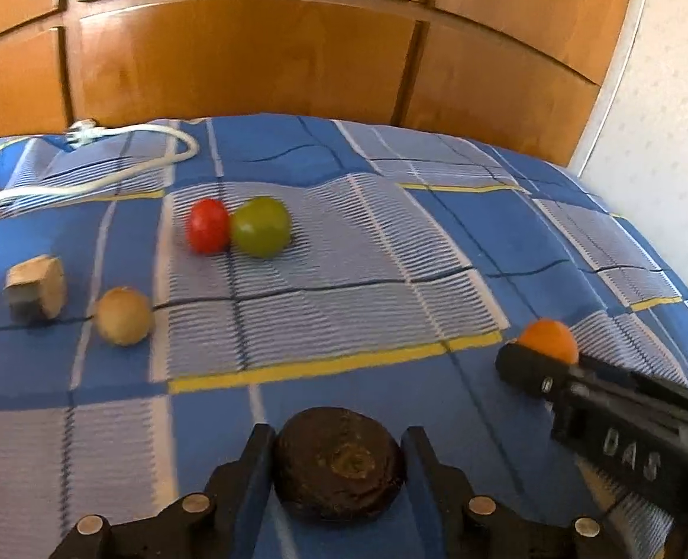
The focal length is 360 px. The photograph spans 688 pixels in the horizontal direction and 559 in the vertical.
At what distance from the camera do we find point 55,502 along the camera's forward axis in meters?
0.080

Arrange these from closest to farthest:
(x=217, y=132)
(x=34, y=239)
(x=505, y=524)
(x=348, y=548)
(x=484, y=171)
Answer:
(x=505, y=524), (x=348, y=548), (x=34, y=239), (x=217, y=132), (x=484, y=171)

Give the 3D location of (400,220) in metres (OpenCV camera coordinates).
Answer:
(0.038, -0.040, 0.241)

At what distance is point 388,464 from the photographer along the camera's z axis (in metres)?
0.100

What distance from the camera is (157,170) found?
23.5cm

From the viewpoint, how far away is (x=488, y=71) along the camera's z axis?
1.364ft

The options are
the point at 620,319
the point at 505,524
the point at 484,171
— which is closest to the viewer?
the point at 505,524

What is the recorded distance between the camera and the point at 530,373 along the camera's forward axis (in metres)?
0.139

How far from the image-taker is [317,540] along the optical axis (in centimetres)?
9.4

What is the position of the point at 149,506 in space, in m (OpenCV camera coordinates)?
(-0.066, 0.073, 0.091)

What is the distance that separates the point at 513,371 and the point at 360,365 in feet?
0.234

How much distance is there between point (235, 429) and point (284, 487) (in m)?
0.036

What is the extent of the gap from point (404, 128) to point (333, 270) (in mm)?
334

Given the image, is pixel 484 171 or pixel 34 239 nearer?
pixel 34 239

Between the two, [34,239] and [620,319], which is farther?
[620,319]

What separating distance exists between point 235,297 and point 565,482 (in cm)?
17.6

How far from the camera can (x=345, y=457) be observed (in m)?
0.099

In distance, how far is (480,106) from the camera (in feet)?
1.483

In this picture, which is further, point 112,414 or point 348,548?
point 112,414

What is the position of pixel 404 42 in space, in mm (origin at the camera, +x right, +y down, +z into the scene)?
(73, -289, 367)

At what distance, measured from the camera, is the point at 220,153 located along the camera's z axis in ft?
0.935

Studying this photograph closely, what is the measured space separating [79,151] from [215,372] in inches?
11.04

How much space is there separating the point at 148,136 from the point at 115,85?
0.323 ft
